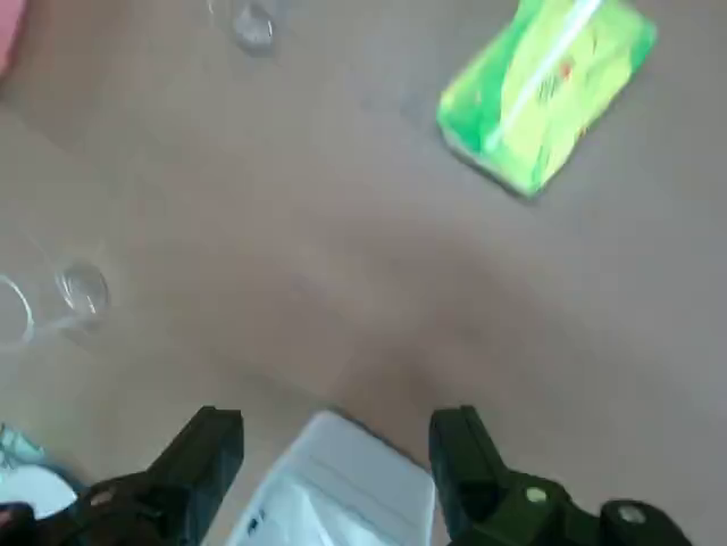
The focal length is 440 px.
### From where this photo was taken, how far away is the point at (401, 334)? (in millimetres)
The camera sees the point at (401, 334) at a depth of 425 mm.

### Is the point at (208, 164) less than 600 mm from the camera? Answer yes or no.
Yes.

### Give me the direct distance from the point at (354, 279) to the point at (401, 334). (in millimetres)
Measured in 3D, the distance from the point at (354, 279) to the point at (401, 334) is 70 mm.

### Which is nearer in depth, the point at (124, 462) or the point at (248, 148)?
Of the point at (124, 462) and the point at (248, 148), the one in front from the camera's view is the point at (248, 148).

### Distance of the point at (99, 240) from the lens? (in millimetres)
Looking through the camera, the point at (99, 240) is about 490 mm away.

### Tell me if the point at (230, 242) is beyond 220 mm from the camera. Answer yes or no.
Yes.

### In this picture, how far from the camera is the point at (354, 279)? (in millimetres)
The point at (354, 279) appears at a camera distance of 426 mm.

